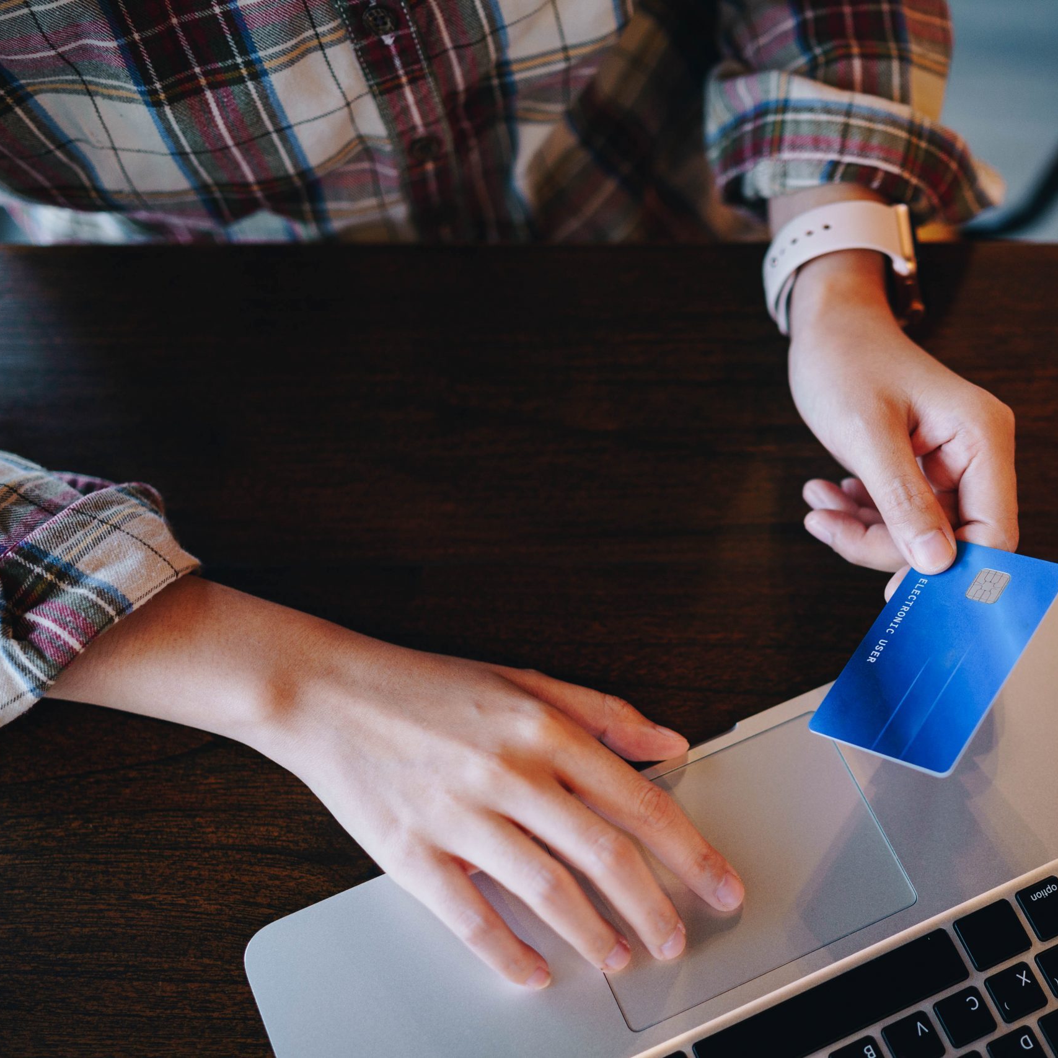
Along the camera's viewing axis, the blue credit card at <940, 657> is 38.3 centimeters out.
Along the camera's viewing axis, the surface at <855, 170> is 52.3 centimeters out.
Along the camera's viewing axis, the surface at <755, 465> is 46.7 centimeters out.
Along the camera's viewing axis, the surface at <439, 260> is 51.5 centimeters out.
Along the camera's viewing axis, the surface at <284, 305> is 50.0 centimeters out.
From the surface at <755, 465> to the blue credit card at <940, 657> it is 12.0 centimeters.
